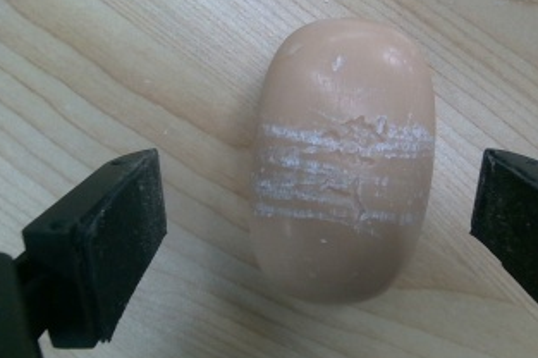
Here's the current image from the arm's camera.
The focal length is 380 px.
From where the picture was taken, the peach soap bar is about 10.9 cm away.
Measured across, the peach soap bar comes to 5.4 cm.
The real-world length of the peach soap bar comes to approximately 8.8 cm.
